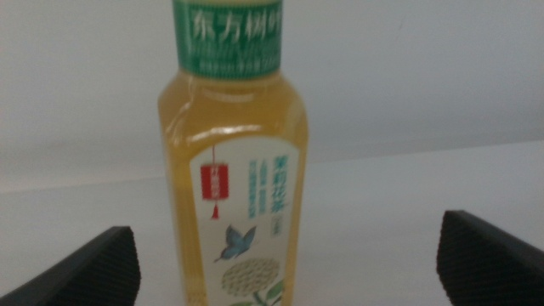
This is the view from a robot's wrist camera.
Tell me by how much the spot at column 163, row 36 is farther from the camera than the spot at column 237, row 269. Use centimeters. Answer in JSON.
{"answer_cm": 13.5}
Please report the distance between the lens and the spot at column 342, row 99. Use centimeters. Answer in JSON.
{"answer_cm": 38.8}
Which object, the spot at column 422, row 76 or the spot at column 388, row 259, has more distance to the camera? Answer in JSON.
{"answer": "spot at column 422, row 76"}
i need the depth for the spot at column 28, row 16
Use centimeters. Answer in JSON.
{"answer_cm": 28.2}
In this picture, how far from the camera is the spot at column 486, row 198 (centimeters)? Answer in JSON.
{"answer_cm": 32.8}
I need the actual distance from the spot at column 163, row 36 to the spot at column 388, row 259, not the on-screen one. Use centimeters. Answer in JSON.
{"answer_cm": 24.6}
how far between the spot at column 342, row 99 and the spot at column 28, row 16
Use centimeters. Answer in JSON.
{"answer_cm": 27.4}
